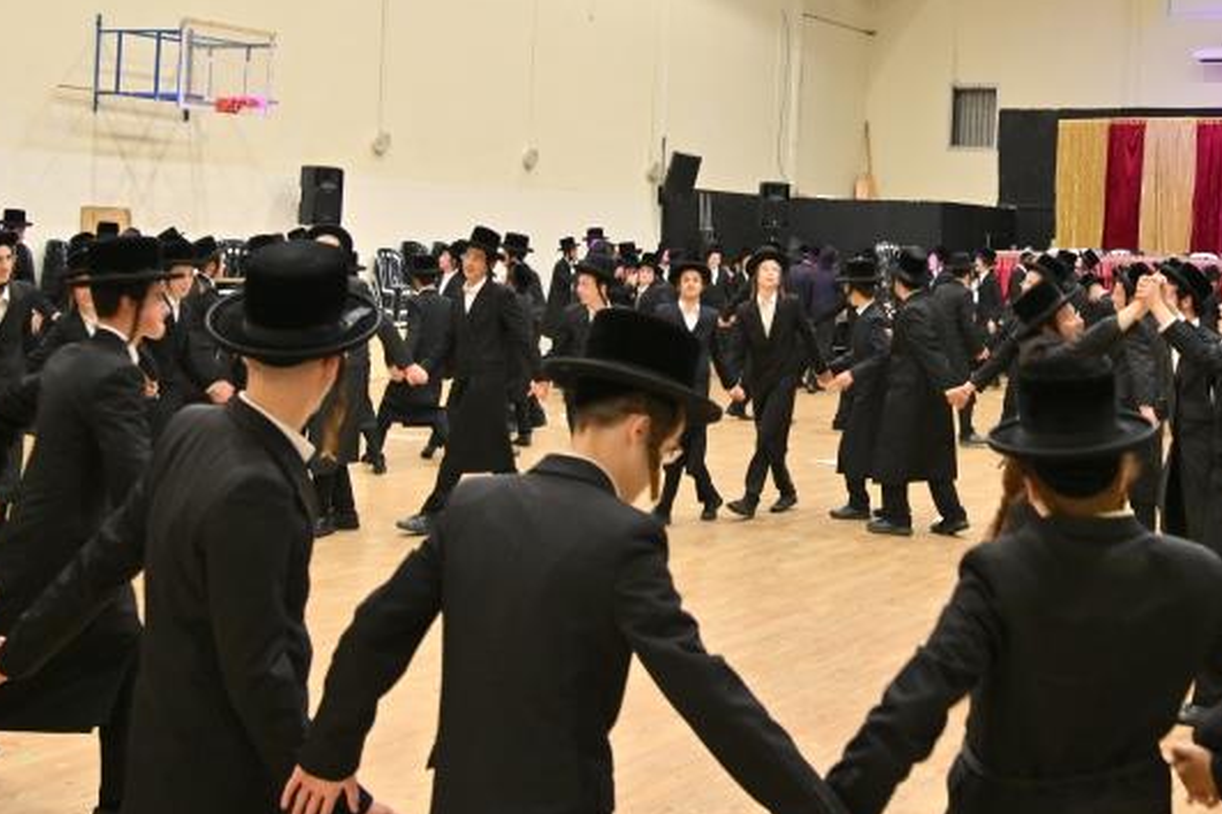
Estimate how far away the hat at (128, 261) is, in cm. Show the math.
Opposite edges: (86, 258), (162, 258)
True size ≈ 21.3 cm
Size in the image = 162 − 86 = 76 px
Focal length ≈ 1770 px
Depth = focal length × true size ÷ size in the image = 1770 × 21.3 ÷ 76 = 496.1 cm
